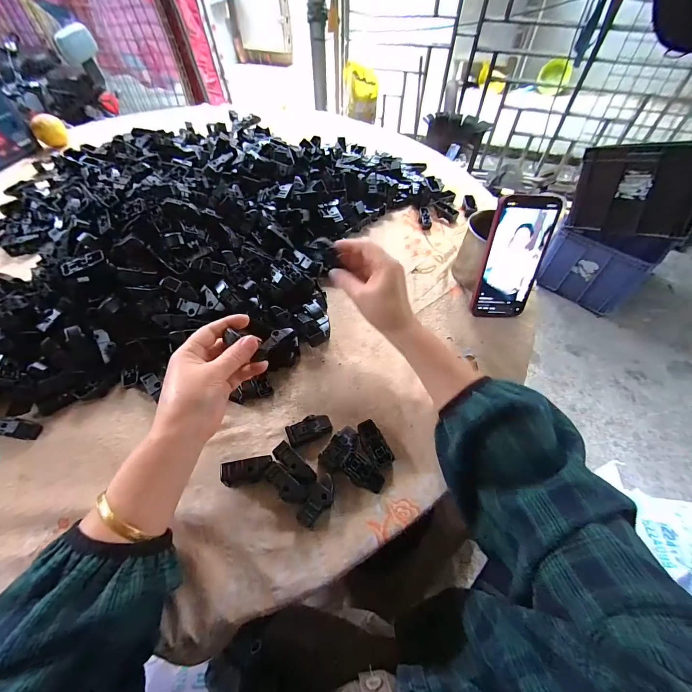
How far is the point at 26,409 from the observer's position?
0.361 metres

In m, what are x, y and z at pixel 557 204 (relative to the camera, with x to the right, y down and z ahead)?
(0.259, -0.173, 0.398)

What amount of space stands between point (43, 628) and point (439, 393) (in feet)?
1.107

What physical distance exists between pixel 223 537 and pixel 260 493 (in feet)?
0.154

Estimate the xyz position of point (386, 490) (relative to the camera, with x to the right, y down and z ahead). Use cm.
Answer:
(4.1, 14.6, 33.0)

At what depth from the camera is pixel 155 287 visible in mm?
396

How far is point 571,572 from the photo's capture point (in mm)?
243

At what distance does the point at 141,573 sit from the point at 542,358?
1639 mm

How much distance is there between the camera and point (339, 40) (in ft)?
6.806

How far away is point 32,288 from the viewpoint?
394 millimetres

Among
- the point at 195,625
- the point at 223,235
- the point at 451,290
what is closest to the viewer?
the point at 195,625

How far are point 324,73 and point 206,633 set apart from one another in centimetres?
281.9

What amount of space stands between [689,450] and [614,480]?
48.5cm

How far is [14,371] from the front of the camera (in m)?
0.356

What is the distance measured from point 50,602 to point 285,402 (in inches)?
9.18

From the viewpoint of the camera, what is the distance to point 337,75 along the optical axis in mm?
2195

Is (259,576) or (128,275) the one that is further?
(128,275)

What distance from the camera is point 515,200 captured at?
1.289 ft

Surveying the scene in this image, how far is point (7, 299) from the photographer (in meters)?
0.381

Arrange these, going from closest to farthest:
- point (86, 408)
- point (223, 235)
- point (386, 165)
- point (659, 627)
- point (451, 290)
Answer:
point (659, 627) < point (86, 408) < point (223, 235) < point (451, 290) < point (386, 165)

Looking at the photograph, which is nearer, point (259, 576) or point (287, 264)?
point (259, 576)

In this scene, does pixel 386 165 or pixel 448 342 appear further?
pixel 386 165

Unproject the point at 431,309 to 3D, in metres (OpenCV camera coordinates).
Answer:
(0.127, -0.055, 0.483)
